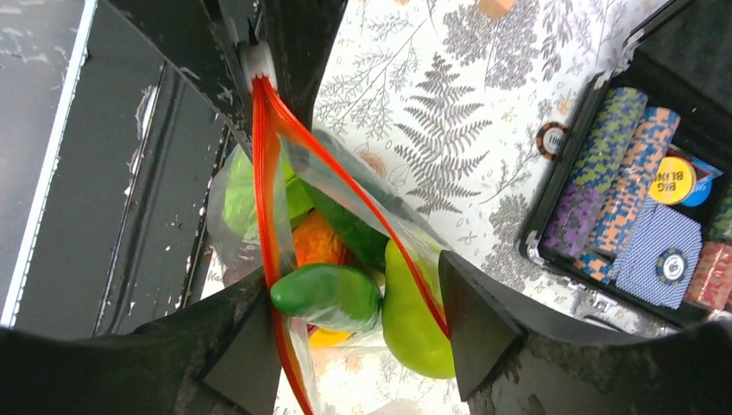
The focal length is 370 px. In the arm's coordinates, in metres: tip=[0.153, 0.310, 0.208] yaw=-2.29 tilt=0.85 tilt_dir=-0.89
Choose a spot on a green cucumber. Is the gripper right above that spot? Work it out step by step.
Green cucumber: at (326, 294)
Going straight down, the gripper lands at: (327, 223)
Gap right in the image ≈ -0.018 m
Gap up in the image ≈ -0.008 m
Image right, in the arm's axes = (cos(yaw), sin(yaw)) = (cos(-2.29), sin(-2.29)) = (-0.659, -0.752)
Image up, in the arm's axes = (-sin(yaw), cos(yaw)) = (0.752, -0.659)
Move = gap right × image right + gap up × image up = -0.018 × (-0.659, -0.752) + (-0.008) × (0.752, -0.659) = (0.006, 0.019) m
New position = tip + move = (0.153, 0.310) + (0.006, 0.019) = (0.159, 0.329) m
Length of the move = √(0.006² + 0.019²) = 0.01992 m
Lined up (within 0.02 m)? 0.01992 < 0.02, so yes
